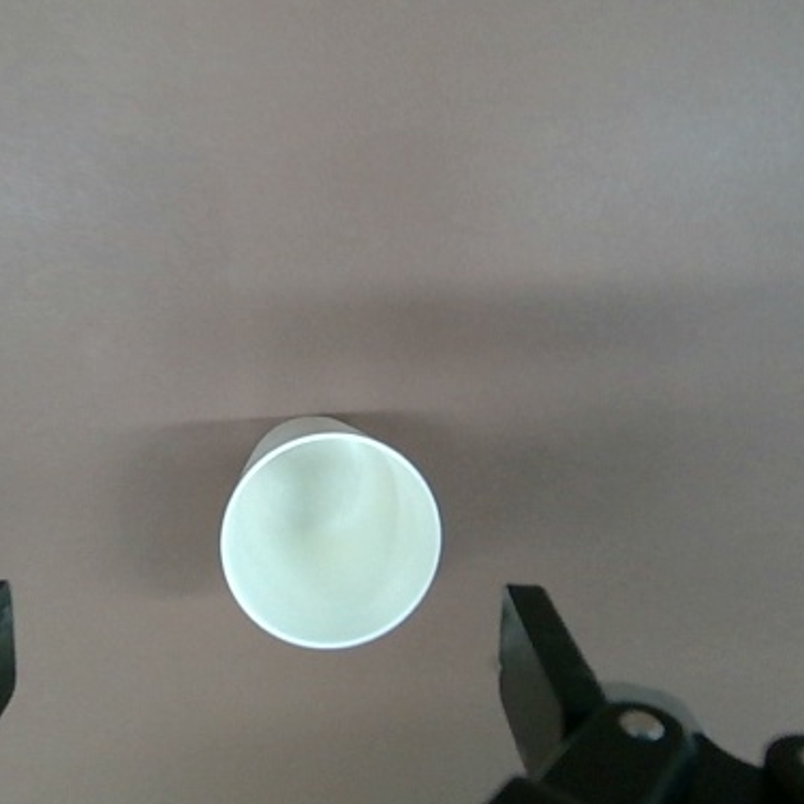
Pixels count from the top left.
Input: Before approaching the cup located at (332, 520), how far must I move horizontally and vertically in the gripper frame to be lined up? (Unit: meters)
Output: right 0.021 m; down 0.045 m
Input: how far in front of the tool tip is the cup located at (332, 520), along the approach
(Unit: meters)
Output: 0.197 m
